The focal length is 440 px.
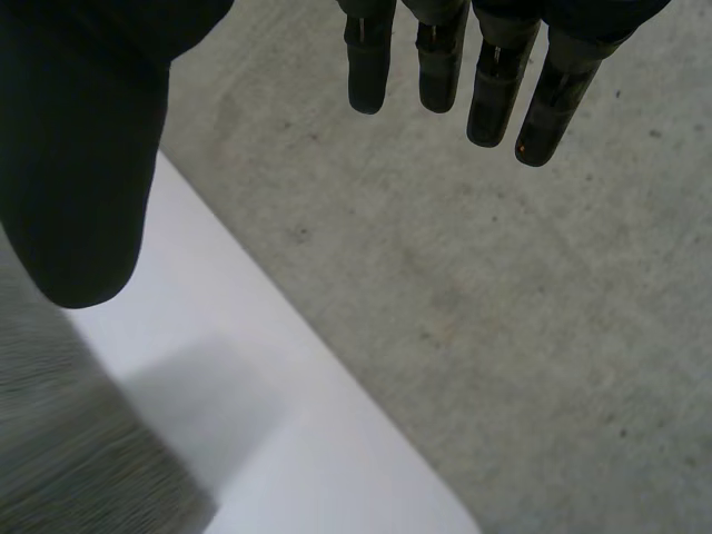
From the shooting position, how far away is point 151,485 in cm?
24.9

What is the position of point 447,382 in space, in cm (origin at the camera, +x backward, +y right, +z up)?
(-54.7, 12.0, -14.8)

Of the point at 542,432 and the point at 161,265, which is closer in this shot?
the point at 161,265

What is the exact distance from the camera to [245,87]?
56.4cm

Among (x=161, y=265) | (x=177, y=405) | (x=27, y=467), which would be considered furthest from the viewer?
(x=161, y=265)

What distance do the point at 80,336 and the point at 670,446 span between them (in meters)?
0.61

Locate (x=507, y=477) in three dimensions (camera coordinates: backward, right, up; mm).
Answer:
(-543, 194, -268)

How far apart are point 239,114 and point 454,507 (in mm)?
565

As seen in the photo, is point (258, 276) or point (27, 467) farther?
point (258, 276)

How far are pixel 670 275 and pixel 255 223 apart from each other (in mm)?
494

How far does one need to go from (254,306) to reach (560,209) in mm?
364

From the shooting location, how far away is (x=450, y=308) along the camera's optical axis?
0.54m

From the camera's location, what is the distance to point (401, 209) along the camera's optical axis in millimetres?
536

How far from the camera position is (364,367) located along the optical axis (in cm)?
56.8

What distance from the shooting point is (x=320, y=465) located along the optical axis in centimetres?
38.2

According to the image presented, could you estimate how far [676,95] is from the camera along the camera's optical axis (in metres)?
0.46

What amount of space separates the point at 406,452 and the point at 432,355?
12.2 centimetres

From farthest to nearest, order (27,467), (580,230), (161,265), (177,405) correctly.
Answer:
(580,230) > (161,265) > (177,405) > (27,467)

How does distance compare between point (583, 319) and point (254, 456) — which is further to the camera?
point (583, 319)

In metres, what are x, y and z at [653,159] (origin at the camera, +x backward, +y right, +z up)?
(-0.471, 0.327, 0.113)

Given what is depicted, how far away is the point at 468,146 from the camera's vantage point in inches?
20.12

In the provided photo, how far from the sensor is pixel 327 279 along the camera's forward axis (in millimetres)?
567

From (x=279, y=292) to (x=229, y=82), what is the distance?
280 millimetres
